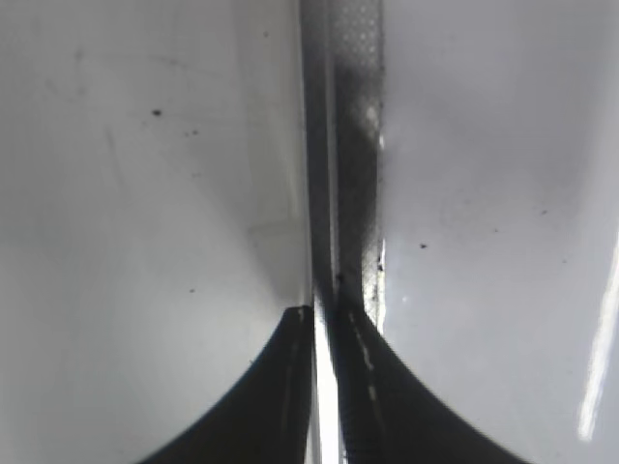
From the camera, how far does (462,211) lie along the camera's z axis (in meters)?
0.113

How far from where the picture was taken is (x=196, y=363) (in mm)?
125

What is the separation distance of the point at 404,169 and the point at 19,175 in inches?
3.28

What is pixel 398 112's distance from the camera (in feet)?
0.339

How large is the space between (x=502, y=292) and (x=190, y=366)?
8.3cm

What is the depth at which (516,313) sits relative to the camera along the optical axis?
12.6 cm

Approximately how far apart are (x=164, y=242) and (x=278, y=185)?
30mm

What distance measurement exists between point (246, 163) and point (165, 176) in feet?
0.060

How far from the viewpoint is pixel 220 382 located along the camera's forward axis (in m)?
0.127

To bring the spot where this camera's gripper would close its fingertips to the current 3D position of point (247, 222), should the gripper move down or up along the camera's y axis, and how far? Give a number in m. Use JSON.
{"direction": "up", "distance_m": 0.034}

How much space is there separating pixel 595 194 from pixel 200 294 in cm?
9.8

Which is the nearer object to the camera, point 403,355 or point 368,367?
point 368,367

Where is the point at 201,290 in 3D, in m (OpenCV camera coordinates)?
(-0.027, 0.019, 0.119)

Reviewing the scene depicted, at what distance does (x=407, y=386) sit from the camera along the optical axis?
0.081m

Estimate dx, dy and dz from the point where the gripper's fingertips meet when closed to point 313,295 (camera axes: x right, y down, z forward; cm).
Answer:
(-0.2, -1.5, 0.1)

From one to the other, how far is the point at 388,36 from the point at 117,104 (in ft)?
0.188

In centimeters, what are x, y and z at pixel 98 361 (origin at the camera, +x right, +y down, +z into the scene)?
(-5.4, 3.7, 12.2)

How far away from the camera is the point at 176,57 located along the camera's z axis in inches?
3.82

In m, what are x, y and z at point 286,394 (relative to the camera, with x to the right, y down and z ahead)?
(-0.004, 0.029, 0.078)

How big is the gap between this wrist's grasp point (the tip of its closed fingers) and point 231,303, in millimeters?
26

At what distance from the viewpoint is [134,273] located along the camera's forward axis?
0.377ft

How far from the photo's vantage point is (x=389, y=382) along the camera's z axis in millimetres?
82

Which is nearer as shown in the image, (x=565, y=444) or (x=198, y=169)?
(x=198, y=169)

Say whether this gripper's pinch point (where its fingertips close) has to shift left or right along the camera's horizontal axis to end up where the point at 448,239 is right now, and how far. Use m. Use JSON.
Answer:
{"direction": "right", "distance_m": 0.031}

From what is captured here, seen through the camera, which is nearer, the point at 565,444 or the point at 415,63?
the point at 415,63
